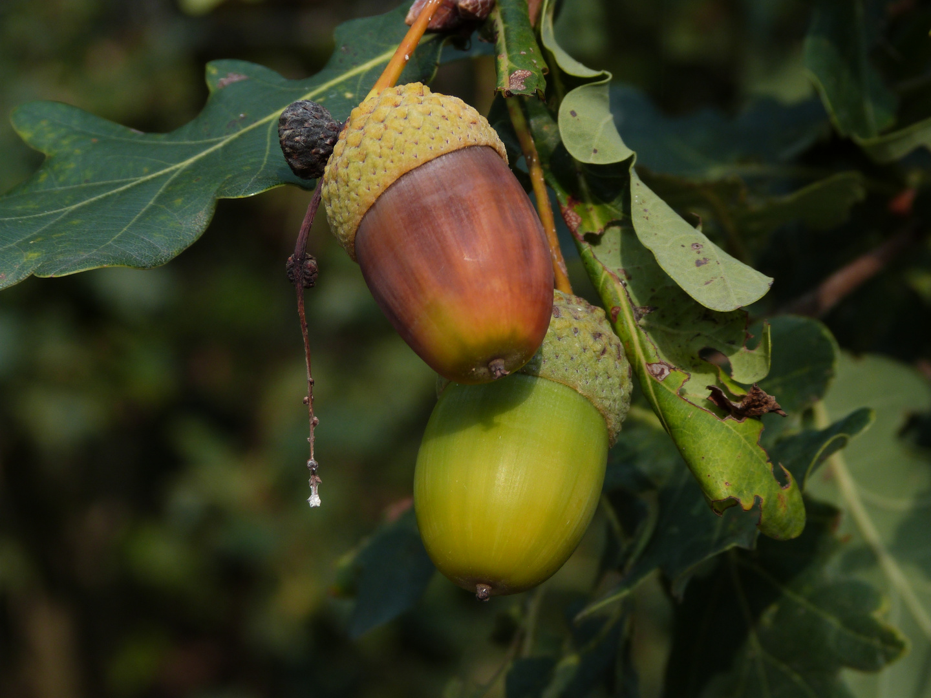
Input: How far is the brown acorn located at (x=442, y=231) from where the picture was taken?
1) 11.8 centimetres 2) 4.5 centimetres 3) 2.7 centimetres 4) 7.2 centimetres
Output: 1
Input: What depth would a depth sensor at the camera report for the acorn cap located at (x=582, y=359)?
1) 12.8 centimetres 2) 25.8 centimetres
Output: 1
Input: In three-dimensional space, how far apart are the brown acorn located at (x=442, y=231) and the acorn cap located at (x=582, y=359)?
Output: 2.1 centimetres.
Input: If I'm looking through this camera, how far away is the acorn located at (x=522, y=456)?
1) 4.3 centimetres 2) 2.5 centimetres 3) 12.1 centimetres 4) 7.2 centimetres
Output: 3
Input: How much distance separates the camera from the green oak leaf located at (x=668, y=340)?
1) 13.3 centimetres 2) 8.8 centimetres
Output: 1
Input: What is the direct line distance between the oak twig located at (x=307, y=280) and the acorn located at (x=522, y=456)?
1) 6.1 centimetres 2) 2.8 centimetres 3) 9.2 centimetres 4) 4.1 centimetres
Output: 2
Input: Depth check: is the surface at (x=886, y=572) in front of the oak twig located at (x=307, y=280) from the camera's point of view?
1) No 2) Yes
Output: 1
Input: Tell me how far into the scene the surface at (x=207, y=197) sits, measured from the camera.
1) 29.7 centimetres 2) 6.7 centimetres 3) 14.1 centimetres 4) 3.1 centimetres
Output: 3
